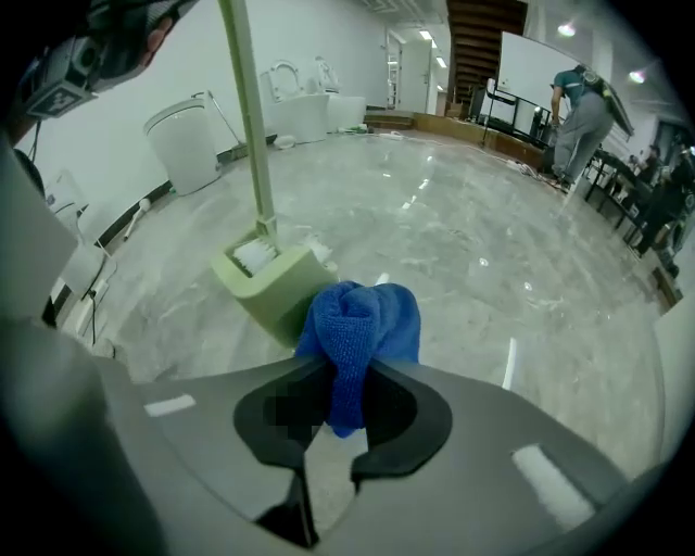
**Question:** Which is the far one, the point at x=206, y=329 or the point at x=289, y=244?
**Answer:** point at x=289, y=244

**Question:** Quick one: depth of the point at x=216, y=197 in centimetres? Digits only.
**Answer:** 52.6

**Question:** Which object lies further away from the lens, the point at x=379, y=147 or the point at x=236, y=173?
**Answer:** point at x=379, y=147

